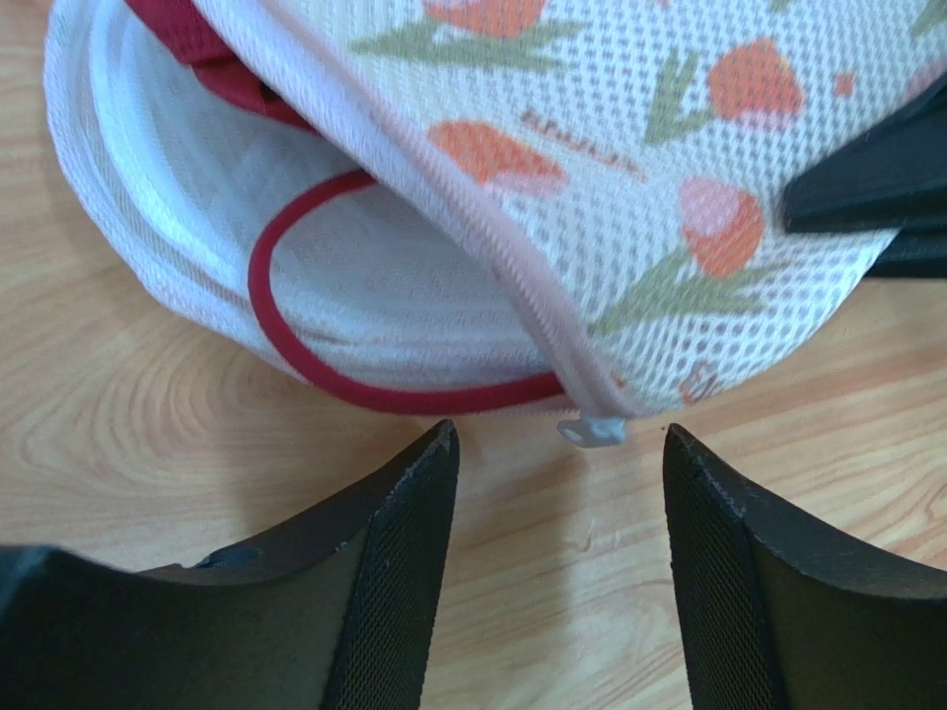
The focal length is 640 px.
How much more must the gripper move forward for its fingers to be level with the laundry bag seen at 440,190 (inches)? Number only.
0.2

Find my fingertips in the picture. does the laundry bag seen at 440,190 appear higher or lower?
higher

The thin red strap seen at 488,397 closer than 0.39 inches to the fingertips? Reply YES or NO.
NO

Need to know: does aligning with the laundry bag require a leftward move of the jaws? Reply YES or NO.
YES

